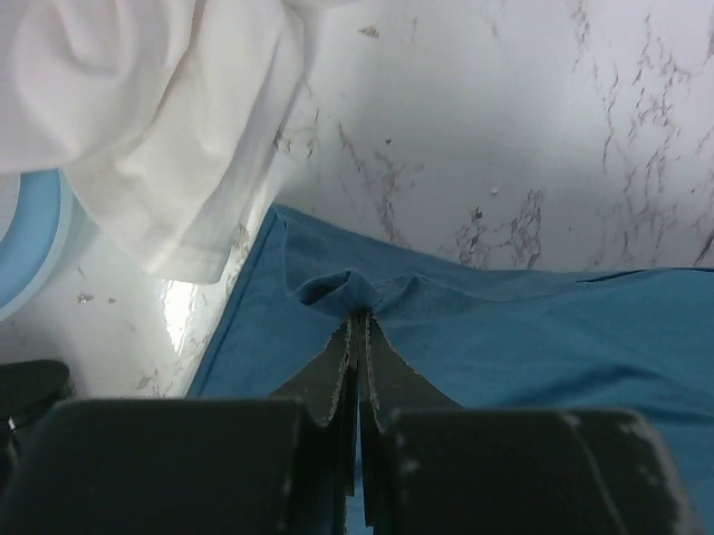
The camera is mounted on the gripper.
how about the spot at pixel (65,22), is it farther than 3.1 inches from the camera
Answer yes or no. yes
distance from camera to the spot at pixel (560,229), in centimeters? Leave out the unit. 30.8
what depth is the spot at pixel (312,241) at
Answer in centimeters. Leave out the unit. 26.5
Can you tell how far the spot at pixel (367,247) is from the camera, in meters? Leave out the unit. 0.279
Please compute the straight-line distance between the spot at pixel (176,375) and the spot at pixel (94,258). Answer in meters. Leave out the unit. 0.092
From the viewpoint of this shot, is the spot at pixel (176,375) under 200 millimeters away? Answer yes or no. no
